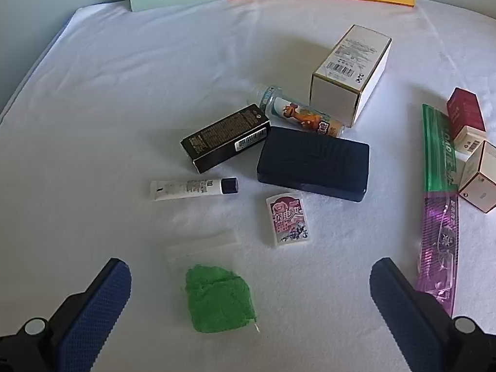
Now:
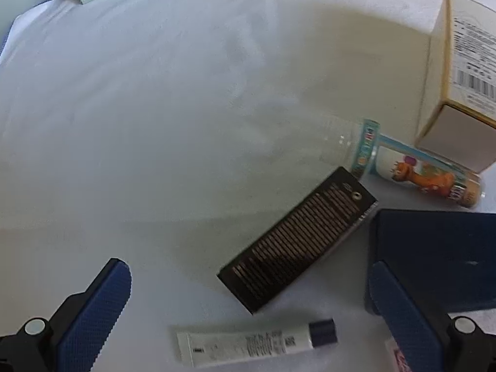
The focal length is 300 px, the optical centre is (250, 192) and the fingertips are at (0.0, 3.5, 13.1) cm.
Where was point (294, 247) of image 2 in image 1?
[222, 132]
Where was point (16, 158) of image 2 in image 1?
[70, 96]
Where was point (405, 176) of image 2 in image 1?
[290, 114]
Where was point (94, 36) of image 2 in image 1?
[140, 35]
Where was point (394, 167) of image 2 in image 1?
[284, 108]
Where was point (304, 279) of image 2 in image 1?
[227, 161]
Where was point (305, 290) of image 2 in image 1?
[226, 166]
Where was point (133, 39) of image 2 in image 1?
[165, 41]
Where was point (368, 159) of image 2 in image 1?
[268, 100]
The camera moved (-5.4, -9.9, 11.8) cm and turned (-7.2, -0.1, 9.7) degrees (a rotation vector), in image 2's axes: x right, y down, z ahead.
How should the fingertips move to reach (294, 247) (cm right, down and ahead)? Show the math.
Same point in image 1: (222, 132)
Lens distortion: small
Without the rotation = (222, 132) rotated by (7.2, 0.1, -9.7) degrees = (208, 98)
Parallax in y = 98 − 247 = -149 px
Pixels from centre = 98 − 192 = -94 px
Depth = (focal length × move down − pixels from centre × move ahead) / parallax = (300 × (-9.9) − (-94) × 11.8) / (-149) = (-2970 − (-1109.2)) / (-149) = -1860.8 / (-149) = 12.5 cm
Right of the camera = (x − centre x) × depth / focal length = (294 − 250) × 12.5 / 300 = 1.8 cm
Down from the camera = (y − centre y) × depth / focal length = (247 − 192) × 12.5 / 300 = 2.3 cm
From the fingertips = (right, down, depth) − fingertips = (1.8, 2.3, 12.5) − (0.0, 3.5, 13.1) = (1.8, -1.2, -0.6) cm
If I closed now, would that point be between the fingertips? maybe
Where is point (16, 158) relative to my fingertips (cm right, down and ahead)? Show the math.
Same point in image 1: (70, 96)
Lens distortion: too large to triangulate
Estimated depth ≈ 19.1 cm
Right of the camera ≈ -19.5 cm
Down from the camera ≈ -2.8 cm
From the fingertips = (right, down, depth) − fingertips = (-19.5, -2.8, 19.1) − (0.0, 3.5, 13.1) = (-19.5, -6.3, 6.0) cm
If I closed now, would that point be between the fingertips? no
